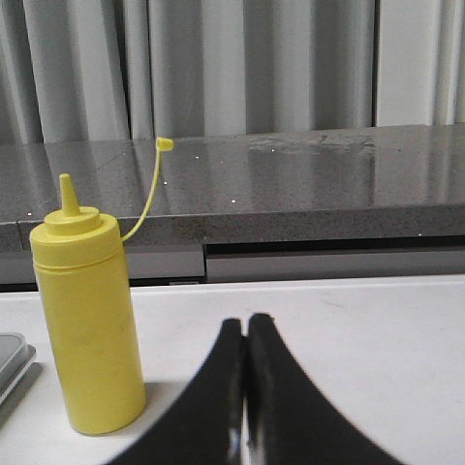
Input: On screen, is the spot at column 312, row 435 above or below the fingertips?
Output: Below
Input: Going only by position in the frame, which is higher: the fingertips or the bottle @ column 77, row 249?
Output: The bottle @ column 77, row 249
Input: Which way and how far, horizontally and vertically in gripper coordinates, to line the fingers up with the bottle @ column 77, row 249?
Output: Left: 11.9 centimeters, down: 6.2 centimeters
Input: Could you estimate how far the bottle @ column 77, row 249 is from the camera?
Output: Approximately 32.7 centimeters
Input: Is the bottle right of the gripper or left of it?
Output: Left
